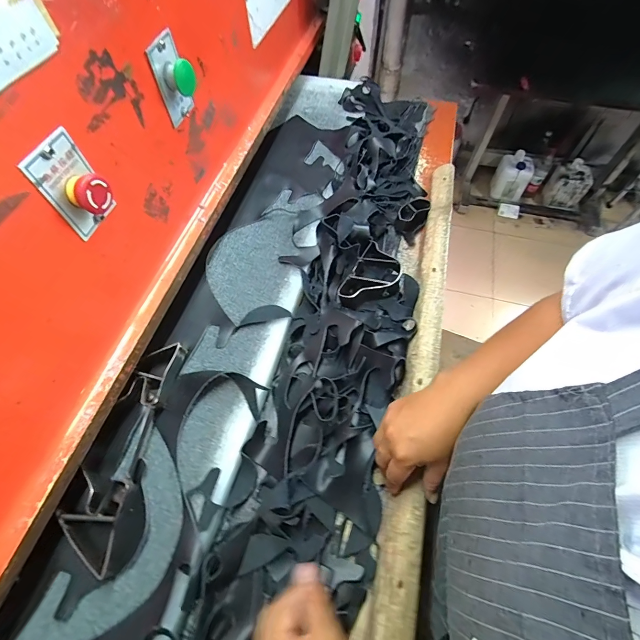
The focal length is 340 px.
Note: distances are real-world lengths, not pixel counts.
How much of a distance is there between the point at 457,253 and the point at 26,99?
6.016ft

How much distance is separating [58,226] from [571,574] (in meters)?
0.468

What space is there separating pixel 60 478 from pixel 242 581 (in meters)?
0.232

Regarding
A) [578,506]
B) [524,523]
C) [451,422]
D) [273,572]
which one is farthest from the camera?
[273,572]

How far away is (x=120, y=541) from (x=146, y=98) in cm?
51.0

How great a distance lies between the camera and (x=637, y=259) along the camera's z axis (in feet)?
0.859

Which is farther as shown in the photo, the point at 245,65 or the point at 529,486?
the point at 245,65

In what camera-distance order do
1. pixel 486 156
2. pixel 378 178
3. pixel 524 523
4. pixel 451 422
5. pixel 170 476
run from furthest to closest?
pixel 486 156
pixel 378 178
pixel 170 476
pixel 451 422
pixel 524 523

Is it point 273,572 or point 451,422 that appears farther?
point 273,572

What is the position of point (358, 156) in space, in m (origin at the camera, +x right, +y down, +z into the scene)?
(0.080, -0.337, 0.695)

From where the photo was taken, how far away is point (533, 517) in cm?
20.4

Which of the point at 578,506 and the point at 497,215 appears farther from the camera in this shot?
the point at 497,215

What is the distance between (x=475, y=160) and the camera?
1993mm

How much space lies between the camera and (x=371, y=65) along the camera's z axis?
165.0 centimetres

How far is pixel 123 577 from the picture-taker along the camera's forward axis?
368mm

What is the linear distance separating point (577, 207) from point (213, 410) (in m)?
2.235

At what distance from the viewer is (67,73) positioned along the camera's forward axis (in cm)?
30.4

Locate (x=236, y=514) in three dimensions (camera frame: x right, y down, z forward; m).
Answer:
(-0.108, 0.249, 0.433)

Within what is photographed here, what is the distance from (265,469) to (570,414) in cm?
35.7

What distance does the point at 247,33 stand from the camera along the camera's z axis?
0.593 m

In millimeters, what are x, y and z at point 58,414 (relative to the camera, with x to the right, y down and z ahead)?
(-281, 101, 361)

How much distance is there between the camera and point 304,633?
0.277m

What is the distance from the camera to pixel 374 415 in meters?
0.441
